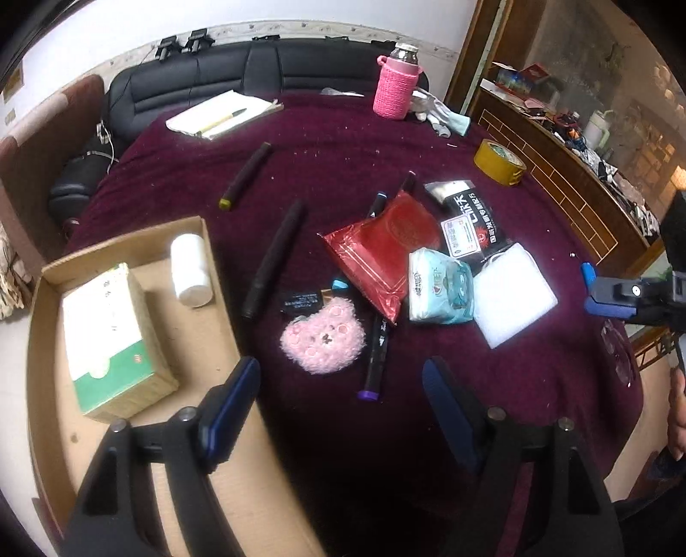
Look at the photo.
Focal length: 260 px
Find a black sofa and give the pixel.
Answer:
(257, 69)
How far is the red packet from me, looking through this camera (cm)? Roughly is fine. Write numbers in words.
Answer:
Twenty-one centimetres.
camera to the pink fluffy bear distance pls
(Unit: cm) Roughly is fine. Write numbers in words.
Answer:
Seventeen centimetres.
